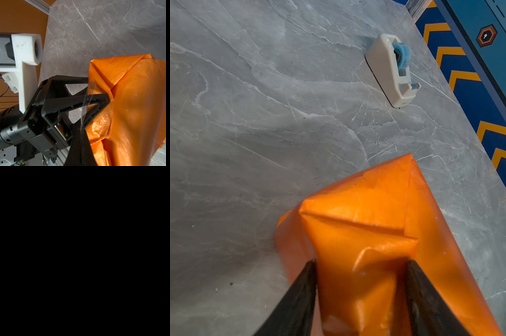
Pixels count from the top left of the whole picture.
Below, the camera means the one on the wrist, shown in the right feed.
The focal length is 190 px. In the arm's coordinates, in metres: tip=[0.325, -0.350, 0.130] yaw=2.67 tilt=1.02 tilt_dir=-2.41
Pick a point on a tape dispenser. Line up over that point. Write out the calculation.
Tape dispenser: pixel (392, 69)
Where the gripper would land: (359, 273)
Error right in the image ≈ 0.112 m
Error up in the image ≈ 0.288 m
Image right, in the arm's axes = (cos(yaw), sin(yaw)) = (cos(2.67), sin(2.67)) = (-0.891, 0.454)
Image up, in the arm's axes = (-sin(yaw), cos(yaw)) = (-0.454, -0.891)
Move = error right * image right + error up * image up = 0.112 * (-0.891, 0.454) + 0.288 * (-0.454, -0.891) = (-0.231, -0.206) m
New position = tip + move = (0.325, -0.350) + (-0.231, -0.206) = (0.094, -0.556) m
Distance to move = sqrt((-0.231)^2 + (-0.206)^2) = 0.310 m
Lined up to begin with (within 0.02 m)? 0.310 >= 0.02, so no
